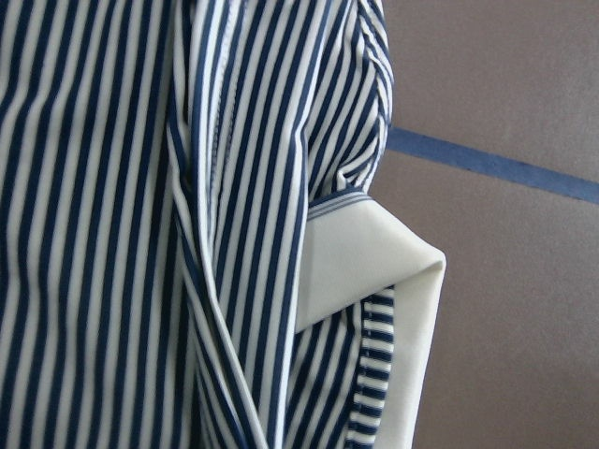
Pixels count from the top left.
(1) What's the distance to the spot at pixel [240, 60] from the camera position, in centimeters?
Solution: 15.3 cm.
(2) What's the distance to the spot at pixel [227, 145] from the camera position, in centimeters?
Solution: 15.0 cm.
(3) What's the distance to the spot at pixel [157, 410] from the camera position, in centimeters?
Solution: 13.8 cm.
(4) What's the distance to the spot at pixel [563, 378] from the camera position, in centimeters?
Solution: 19.4 cm.
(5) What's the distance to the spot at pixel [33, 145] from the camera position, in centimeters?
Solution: 13.5 cm.
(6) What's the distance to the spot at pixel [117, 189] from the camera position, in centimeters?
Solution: 14.1 cm.
